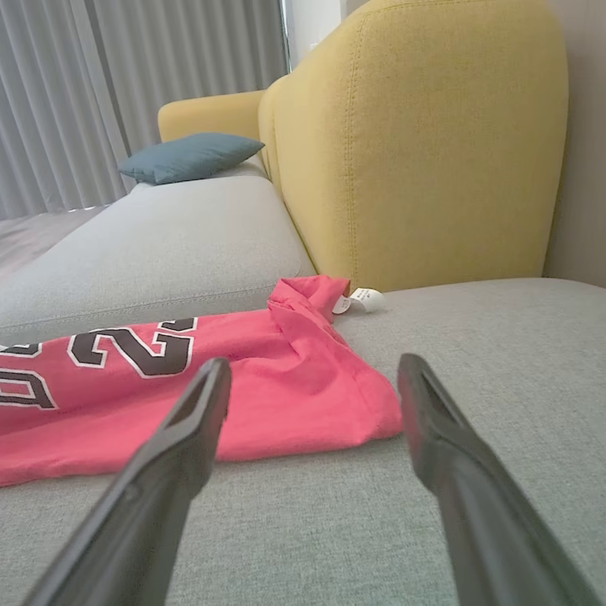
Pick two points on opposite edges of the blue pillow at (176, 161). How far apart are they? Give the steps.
Physical size ~ 54.9 cm
Edges: (127, 175), (257, 140)
Apparent size = sqrt((257 - 127)**2 + (175 - 140)**2) = 135 px
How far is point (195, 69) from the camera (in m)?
3.135
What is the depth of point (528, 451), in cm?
22.6
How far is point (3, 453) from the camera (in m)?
0.245
